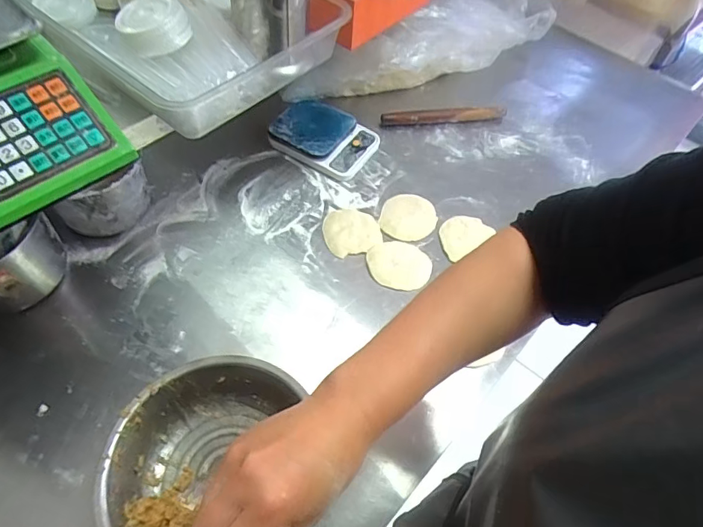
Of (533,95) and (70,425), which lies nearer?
(70,425)

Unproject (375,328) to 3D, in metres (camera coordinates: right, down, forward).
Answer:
(0.036, 0.097, 0.705)

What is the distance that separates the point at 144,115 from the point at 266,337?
0.330m

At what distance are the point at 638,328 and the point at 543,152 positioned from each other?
752 millimetres

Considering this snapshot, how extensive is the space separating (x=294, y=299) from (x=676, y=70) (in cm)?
140.9

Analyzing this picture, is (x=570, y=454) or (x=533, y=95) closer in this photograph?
(x=570, y=454)

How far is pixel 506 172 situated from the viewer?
874 millimetres

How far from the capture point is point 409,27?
823mm

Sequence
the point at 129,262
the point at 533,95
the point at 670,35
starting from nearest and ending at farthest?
1. the point at 129,262
2. the point at 533,95
3. the point at 670,35

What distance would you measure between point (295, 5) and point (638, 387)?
1.735 ft

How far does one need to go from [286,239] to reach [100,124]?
1.139ft

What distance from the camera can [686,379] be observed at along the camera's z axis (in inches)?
7.77

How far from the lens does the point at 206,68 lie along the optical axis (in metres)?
0.536

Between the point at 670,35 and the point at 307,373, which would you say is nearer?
the point at 307,373

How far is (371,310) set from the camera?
28.12 inches

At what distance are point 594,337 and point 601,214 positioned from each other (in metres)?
0.117

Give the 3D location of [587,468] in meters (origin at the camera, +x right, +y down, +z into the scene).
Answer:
(0.104, 0.091, 0.209)

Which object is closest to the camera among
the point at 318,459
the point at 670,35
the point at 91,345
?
the point at 318,459

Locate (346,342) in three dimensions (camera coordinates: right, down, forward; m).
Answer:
(-0.007, 0.115, 0.691)

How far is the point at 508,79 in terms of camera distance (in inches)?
42.86

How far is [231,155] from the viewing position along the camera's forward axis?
0.873m

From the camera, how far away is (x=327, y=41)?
22.74 inches

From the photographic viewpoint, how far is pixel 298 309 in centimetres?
70.5
